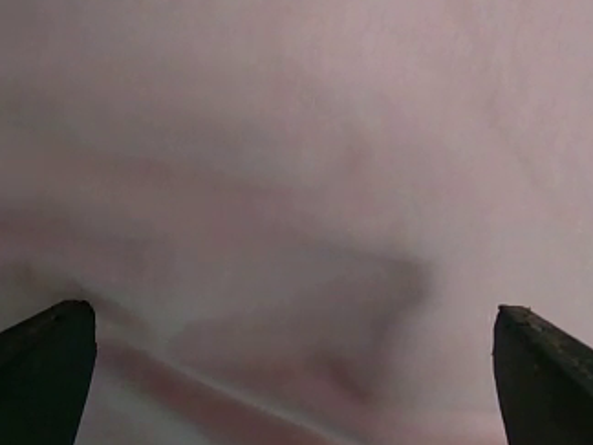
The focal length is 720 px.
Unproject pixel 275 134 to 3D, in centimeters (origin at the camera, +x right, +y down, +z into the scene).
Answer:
(-0.4, -1.9, 15.3)

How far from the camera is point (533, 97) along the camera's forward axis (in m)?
0.168

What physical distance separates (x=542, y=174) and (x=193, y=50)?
0.091 meters

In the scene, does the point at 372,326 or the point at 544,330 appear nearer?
the point at 544,330

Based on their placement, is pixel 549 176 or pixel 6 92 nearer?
pixel 6 92

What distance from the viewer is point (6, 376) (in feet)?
0.362

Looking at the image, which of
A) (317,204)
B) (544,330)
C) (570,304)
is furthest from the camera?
(570,304)

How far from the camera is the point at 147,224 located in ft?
0.500

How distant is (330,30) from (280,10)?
0.45 inches

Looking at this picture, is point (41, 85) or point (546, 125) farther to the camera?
point (546, 125)

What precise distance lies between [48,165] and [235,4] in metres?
0.048

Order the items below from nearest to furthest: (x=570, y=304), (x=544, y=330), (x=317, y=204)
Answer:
(x=544, y=330) < (x=317, y=204) < (x=570, y=304)

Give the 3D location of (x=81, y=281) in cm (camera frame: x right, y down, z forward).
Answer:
(-4.5, 1.2, 15.3)

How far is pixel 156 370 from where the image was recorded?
0.543ft

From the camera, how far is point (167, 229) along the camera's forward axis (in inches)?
6.06

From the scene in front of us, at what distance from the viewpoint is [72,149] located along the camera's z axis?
143 millimetres

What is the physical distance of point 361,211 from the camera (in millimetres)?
166

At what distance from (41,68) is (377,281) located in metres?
0.088

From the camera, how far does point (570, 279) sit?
191mm

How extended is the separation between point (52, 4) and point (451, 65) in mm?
83

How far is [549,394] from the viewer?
0.365 ft

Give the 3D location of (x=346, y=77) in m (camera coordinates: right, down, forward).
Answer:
(0.011, -0.031, 0.153)

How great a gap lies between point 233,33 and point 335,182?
0.130 ft
